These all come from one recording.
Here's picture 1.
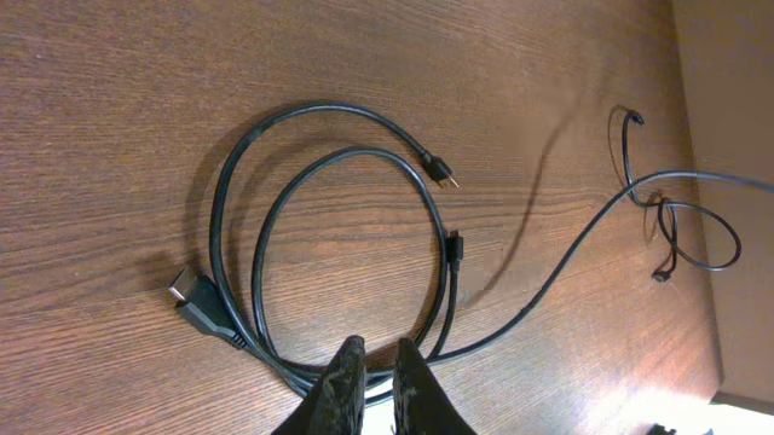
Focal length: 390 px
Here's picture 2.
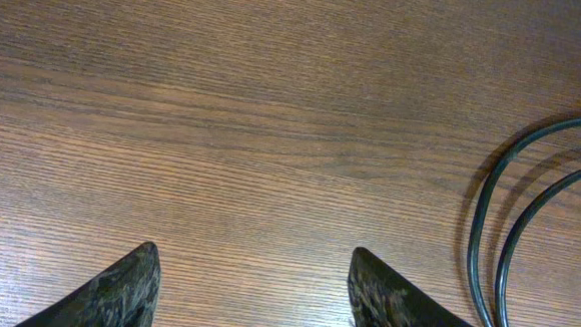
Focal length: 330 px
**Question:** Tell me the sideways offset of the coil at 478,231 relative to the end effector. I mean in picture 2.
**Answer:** Right 13.8 cm.

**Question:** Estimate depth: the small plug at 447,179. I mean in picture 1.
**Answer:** 32.0 cm.

